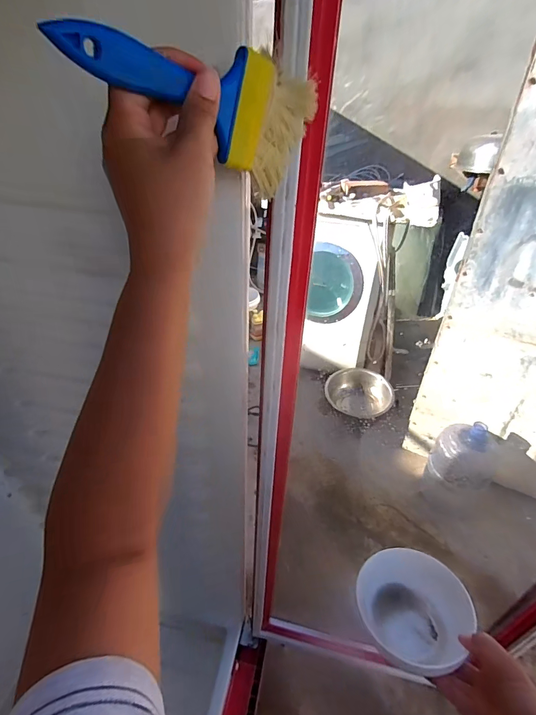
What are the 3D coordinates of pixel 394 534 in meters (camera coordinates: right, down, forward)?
(0.544, 0.762, 1.577)

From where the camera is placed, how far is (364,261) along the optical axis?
1.860 m

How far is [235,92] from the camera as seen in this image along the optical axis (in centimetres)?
25.2

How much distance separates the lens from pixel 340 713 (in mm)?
1111

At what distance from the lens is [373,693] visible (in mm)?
1124

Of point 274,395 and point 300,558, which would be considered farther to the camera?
point 300,558

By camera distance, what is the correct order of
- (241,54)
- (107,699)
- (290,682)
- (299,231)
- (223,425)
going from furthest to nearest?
(290,682) > (223,425) > (299,231) > (241,54) > (107,699)

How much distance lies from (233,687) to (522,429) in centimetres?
136.4

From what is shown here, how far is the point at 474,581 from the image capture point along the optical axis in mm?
1370

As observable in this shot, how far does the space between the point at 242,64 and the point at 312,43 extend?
0.057 metres

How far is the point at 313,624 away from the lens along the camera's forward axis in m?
1.483

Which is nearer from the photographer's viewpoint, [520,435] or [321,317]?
[520,435]

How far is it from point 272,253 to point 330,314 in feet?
5.415

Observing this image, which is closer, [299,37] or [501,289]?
[299,37]

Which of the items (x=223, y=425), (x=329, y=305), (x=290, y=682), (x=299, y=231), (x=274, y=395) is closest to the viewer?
(x=299, y=231)

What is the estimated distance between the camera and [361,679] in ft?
3.752

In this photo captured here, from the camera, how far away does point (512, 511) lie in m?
1.581

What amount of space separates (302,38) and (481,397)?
5.070ft

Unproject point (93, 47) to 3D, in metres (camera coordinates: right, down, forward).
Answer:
(-0.092, -0.164, 0.194)

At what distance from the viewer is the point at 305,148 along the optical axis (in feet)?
0.981

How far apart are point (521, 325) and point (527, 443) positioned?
21.04 inches

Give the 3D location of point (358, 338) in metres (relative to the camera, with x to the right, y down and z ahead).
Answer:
(0.502, -0.108, 2.032)

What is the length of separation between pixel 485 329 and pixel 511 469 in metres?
0.662
